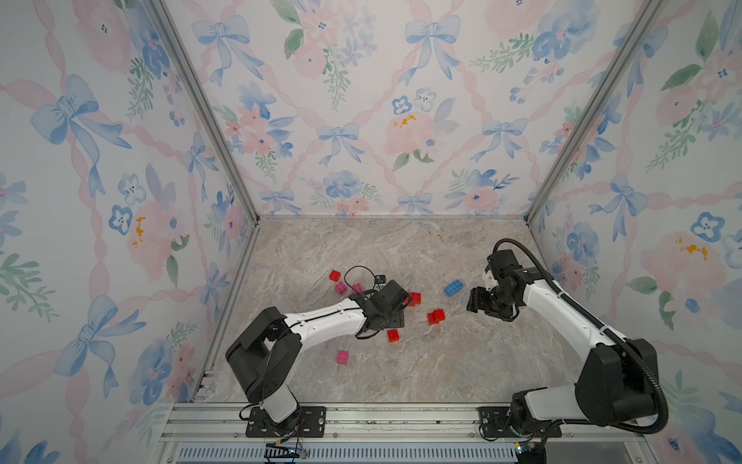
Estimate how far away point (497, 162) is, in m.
1.068
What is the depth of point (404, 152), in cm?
104.2
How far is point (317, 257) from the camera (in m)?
1.103
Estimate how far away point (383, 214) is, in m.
1.260
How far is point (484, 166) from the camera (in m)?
1.074
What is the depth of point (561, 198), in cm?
107.7
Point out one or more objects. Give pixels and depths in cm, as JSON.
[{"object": "blue 2x4 lego brick", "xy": [453, 288], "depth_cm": 99.3}]
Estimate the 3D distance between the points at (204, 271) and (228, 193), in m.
0.319
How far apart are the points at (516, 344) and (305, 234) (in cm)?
84.6
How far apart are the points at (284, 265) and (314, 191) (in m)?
0.320
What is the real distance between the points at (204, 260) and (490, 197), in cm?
108.2
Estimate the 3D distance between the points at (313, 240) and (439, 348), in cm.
61.5
